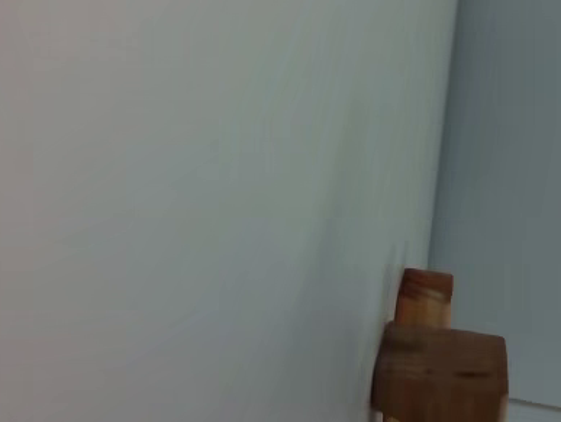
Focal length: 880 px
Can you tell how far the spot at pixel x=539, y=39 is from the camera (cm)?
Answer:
49.0 cm from the camera.
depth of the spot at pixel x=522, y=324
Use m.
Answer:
Estimated at 0.556 m.
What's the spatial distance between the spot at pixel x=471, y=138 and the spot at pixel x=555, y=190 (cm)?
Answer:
Best guess: 5.8 cm.
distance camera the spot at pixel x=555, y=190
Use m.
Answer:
Roughly 0.518 m from the viewpoint.
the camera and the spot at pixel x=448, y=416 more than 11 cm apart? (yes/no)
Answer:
yes
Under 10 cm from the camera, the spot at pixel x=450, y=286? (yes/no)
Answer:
no
